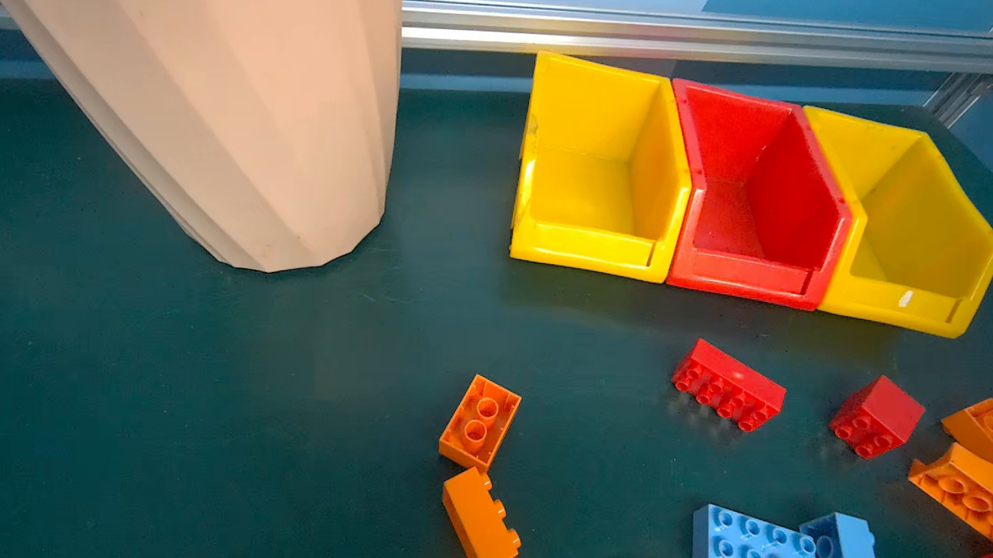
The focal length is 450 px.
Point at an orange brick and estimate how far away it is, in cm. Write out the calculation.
Position in the image: (488, 540)
Edge pixels: (457, 534), (504, 510)
Size in pixels = sqrt((504 - 457)^2 + (534 - 510)^2) = 53 px
True size ≈ 2.6 cm
Distance from the camera = focal length * true size / size in pixels = 450 * 2.6 / 53 = 22.1 cm
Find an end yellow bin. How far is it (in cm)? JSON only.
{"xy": [923, 248], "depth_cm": 37.9}
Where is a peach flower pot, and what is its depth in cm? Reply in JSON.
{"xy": [232, 77], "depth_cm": 20.1}
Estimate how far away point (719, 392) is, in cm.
30.7
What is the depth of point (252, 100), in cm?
21.3
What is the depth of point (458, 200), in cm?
39.4
